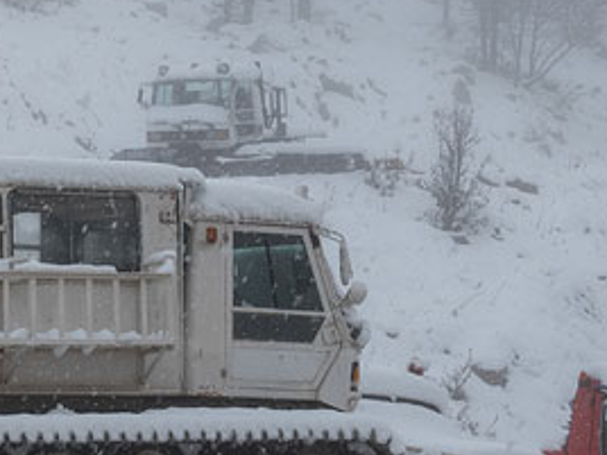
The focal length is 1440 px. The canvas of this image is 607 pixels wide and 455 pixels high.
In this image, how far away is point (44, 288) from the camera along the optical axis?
34.9 feet

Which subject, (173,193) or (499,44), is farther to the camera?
(499,44)

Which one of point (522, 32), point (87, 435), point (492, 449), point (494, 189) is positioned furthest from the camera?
point (522, 32)

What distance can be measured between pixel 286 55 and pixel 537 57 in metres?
13.0

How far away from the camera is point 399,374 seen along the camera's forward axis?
14.8 m

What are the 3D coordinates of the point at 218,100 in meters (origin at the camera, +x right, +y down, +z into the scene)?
(-1.92, -2.87, 32.51)

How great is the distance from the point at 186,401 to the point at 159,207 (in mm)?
1530

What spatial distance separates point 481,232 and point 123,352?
851 inches

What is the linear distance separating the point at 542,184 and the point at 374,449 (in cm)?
2770

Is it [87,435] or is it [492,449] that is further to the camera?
[492,449]

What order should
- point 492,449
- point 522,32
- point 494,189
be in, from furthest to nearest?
point 522,32 > point 494,189 > point 492,449

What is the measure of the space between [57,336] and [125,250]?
95 cm

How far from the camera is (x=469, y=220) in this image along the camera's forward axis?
105 feet

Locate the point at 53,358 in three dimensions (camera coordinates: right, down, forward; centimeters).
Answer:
(-184, 97, 1079)

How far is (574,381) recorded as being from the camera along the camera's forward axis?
25913 millimetres

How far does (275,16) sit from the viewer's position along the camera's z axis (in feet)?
176

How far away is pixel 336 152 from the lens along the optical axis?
32.6m

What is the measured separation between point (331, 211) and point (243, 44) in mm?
18187

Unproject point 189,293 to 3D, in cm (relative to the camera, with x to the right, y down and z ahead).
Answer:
(-89, 51, 1135)

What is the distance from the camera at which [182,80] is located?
32.6 meters

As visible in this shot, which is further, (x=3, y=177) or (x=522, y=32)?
(x=522, y=32)

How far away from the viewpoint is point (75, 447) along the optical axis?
10572 millimetres

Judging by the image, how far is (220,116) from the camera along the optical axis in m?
32.2
